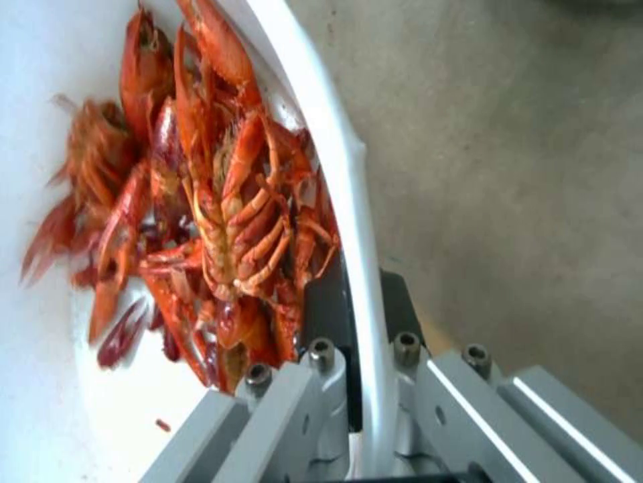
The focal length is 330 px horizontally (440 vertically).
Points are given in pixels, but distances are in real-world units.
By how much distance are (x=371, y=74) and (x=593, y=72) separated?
591mm

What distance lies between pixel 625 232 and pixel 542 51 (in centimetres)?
38.6

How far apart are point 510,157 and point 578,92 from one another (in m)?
0.180

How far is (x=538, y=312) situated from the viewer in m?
0.910

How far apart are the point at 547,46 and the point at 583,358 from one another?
616mm

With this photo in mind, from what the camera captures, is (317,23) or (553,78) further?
(317,23)

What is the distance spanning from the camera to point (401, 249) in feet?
3.687

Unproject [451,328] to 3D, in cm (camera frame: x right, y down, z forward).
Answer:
(42.1, 20.9, 105.7)

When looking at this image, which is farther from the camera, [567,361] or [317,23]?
[317,23]

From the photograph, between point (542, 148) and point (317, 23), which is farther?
point (317, 23)

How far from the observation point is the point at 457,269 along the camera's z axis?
1022mm

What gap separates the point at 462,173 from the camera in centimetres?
97.5

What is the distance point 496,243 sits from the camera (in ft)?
3.107

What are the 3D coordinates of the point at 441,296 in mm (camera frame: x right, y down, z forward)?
(390, 133, 1064)

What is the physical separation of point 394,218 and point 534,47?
521 mm

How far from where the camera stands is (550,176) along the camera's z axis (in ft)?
2.781

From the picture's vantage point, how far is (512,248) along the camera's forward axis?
92.6 centimetres

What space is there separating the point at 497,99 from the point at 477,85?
6.2 centimetres

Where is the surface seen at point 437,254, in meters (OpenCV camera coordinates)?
(0.374, 0.029, 1.054)

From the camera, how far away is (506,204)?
0.919 metres

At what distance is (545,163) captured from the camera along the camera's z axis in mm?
851
